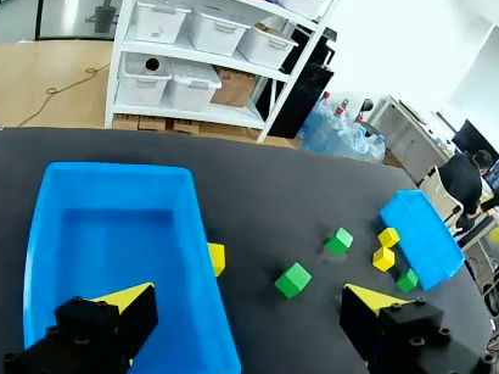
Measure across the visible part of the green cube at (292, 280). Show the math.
Actual span ≈ 4.1 cm
Endpoints: (282, 292), (304, 269)
Span in the image = √((304 − 282)² + (292 − 269)²) = 32 px
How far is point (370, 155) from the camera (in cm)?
179.9
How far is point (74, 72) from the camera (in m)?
1.587
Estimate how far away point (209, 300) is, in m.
0.212
